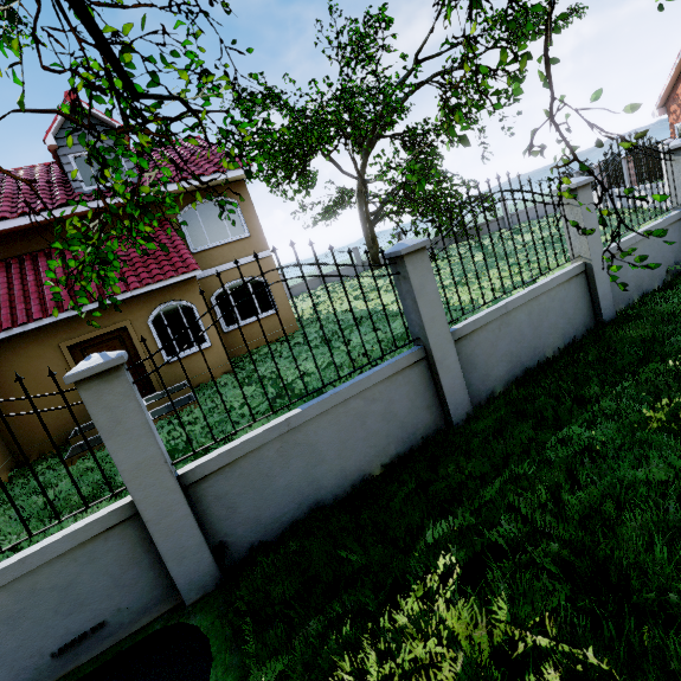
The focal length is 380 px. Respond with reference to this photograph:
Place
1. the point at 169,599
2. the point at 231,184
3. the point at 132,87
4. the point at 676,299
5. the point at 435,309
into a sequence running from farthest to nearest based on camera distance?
the point at 231,184 > the point at 676,299 > the point at 435,309 > the point at 169,599 > the point at 132,87

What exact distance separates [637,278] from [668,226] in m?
1.54

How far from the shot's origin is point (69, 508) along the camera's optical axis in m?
6.10

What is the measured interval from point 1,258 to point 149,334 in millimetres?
4903

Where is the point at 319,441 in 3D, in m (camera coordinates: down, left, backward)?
(1.17, 0.25, -4.46)

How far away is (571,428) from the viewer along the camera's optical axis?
4298 mm

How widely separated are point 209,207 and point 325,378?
891cm

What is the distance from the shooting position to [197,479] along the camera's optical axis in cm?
384

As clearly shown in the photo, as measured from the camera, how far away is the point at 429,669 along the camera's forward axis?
2.44 meters

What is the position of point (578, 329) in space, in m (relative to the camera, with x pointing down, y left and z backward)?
(-0.19, -4.08, -6.59)

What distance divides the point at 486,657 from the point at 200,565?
268 cm

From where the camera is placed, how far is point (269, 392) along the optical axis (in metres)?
8.45

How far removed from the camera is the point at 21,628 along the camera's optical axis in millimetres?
3271

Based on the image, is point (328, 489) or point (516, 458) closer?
point (516, 458)

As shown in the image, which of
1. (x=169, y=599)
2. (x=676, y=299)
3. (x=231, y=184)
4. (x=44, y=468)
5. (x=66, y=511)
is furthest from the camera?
(x=231, y=184)

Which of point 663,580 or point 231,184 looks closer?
point 663,580

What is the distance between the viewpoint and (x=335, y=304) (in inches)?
725

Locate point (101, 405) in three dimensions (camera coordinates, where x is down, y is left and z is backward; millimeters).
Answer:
(571, 2116, -3323)

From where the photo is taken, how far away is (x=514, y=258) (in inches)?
585

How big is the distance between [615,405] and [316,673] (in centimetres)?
403

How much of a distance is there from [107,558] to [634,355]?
22.0ft

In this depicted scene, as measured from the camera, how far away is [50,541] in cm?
332

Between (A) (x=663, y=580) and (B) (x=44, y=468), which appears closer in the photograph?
(A) (x=663, y=580)
